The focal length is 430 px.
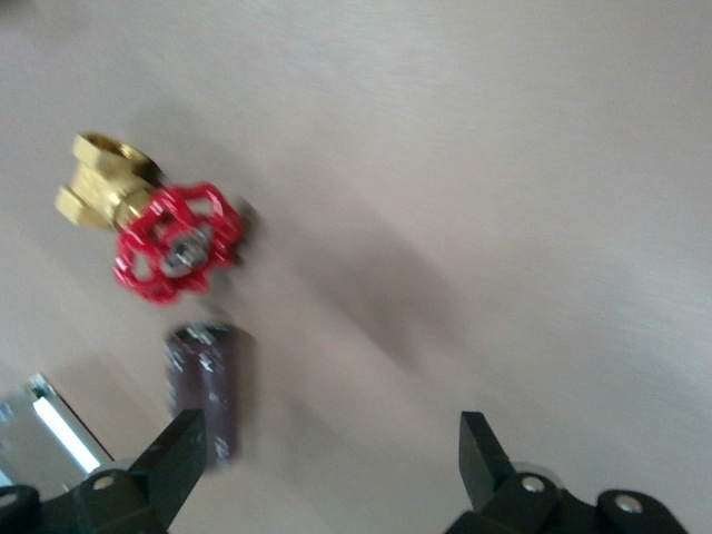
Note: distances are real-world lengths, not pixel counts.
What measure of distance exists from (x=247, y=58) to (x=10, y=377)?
0.696 ft

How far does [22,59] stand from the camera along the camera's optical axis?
7.44 inches

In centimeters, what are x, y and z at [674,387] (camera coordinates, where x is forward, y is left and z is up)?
(16.9, -12.5, -4.6)

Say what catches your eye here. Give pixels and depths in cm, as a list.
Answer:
- red handwheel (167,234): 14.9 cm
- dark cylindrical capacitor (201,384): 18.5 cm

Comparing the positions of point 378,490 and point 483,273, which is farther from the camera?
point 378,490

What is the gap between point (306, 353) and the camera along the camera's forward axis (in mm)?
195

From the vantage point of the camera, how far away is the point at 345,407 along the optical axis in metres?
0.198

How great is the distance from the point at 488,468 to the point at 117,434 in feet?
0.658

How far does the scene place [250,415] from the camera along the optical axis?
0.209 m

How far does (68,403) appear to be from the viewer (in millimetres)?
229

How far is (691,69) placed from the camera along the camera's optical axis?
0.145m

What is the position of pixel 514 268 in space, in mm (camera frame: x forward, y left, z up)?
(170, -61, 1)

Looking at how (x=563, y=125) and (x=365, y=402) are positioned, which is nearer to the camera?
(x=563, y=125)

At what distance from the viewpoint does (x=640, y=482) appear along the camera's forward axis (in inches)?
7.12

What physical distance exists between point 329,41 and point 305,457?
0.604 feet

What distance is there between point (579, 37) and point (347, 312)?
5.28 inches

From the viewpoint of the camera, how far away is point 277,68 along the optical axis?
0.169 metres

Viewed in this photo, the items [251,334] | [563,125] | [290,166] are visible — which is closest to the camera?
[563,125]
